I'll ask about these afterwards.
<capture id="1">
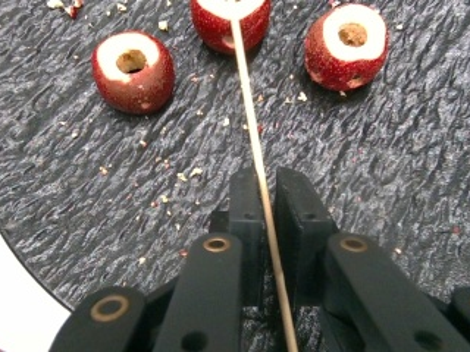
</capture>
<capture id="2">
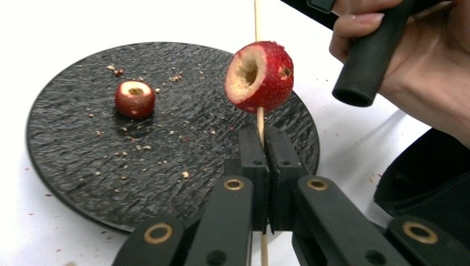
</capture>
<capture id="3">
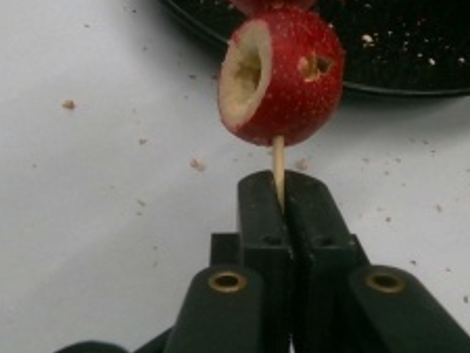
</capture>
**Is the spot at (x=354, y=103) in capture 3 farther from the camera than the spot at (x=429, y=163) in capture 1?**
Yep.

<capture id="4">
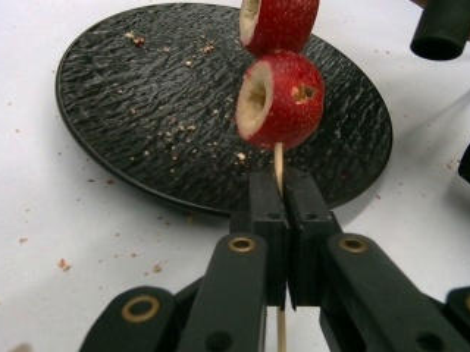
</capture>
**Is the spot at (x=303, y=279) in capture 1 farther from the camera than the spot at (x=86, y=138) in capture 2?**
Nope.

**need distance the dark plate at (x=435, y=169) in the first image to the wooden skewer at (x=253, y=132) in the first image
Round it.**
Approximately 3 inches.

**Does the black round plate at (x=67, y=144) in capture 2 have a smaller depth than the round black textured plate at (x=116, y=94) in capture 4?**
Yep.

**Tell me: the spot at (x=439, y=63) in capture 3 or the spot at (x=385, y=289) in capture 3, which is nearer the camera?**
The spot at (x=385, y=289) in capture 3.

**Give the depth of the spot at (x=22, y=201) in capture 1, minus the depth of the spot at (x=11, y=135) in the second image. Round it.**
-2 inches.

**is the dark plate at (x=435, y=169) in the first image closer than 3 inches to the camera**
Nope.

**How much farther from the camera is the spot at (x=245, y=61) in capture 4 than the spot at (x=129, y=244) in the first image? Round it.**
5 inches.

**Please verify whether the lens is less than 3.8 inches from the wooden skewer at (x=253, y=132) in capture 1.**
Nope.

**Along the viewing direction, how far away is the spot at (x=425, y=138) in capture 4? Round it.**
Approximately 10 inches.

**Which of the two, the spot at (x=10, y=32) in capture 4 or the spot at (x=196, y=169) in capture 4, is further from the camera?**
The spot at (x=10, y=32) in capture 4.

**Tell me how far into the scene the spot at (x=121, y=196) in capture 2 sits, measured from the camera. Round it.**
Approximately 5 inches.

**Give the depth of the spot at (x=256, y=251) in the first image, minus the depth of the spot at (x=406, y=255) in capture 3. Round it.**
-3 inches.

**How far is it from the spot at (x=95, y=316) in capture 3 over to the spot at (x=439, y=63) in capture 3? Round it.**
Approximately 6 inches.

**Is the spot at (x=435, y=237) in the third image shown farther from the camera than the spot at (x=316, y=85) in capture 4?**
Yep.

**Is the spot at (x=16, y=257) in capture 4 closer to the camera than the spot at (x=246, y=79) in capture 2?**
Nope.

